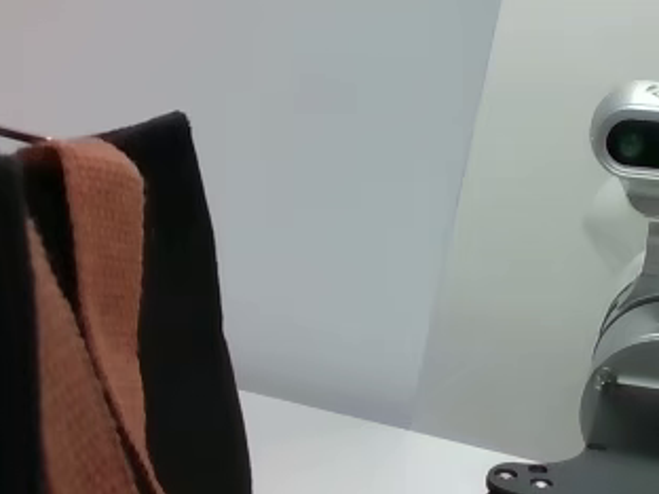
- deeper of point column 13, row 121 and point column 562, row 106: point column 562, row 106
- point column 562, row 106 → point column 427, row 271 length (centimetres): 99
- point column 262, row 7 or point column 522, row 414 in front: point column 262, row 7
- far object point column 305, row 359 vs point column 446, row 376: point column 446, row 376
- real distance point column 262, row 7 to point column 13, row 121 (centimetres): 18
